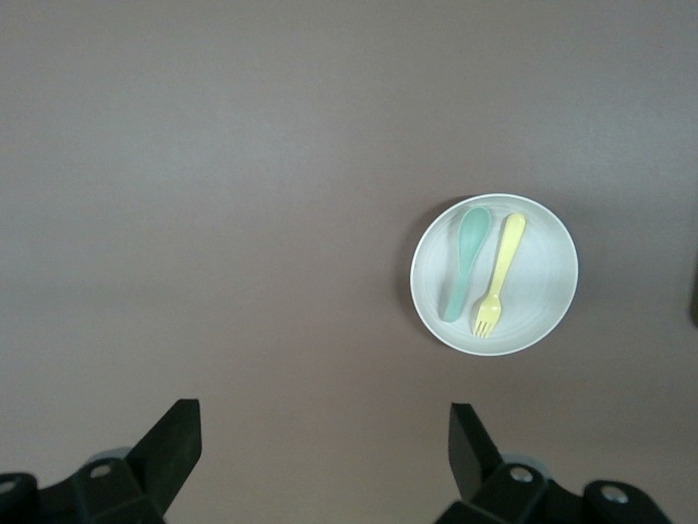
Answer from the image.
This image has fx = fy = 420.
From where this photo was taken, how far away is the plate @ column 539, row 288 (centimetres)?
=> 52.5 centimetres.
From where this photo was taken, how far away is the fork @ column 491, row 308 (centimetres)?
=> 52.2 centimetres.
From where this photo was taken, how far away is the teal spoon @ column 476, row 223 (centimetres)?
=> 50.2 centimetres.
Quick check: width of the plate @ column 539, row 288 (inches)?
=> 7.9 inches.
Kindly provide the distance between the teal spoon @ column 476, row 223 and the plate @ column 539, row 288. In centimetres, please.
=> 11.9 centimetres.
